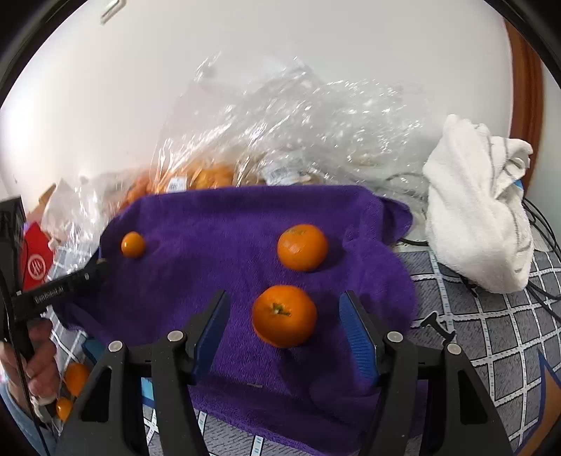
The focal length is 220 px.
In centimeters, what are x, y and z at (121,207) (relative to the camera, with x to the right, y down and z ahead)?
(-29.4, -5.6, 30.7)

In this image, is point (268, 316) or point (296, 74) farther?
point (296, 74)

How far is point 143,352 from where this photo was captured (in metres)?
0.06

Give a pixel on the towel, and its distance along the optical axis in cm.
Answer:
[228,218], 25.0 cm

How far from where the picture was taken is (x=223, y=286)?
183 millimetres

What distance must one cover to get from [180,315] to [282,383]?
0.11 metres

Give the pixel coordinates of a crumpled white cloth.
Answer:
[477, 207]

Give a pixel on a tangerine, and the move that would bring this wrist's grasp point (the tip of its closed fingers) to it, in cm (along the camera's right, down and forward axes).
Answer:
(284, 316), offset (-0.1, 0.8, -0.9)

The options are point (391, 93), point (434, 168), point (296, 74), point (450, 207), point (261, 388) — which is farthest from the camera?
point (296, 74)

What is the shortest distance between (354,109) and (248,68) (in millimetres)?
182

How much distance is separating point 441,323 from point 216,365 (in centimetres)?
16.7

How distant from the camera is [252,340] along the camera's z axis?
0.14 metres

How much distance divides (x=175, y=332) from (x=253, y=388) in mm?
76

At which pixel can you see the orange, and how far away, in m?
(133,245), 0.219 m

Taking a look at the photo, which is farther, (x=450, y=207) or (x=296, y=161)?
(x=296, y=161)

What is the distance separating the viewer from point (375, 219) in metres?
0.17

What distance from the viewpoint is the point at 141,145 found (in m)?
0.38

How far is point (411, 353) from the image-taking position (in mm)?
60

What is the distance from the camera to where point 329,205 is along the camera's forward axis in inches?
8.31

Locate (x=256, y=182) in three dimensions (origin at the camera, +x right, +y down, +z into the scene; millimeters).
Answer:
(-34, -68, 255)

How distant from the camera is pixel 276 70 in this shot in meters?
0.26
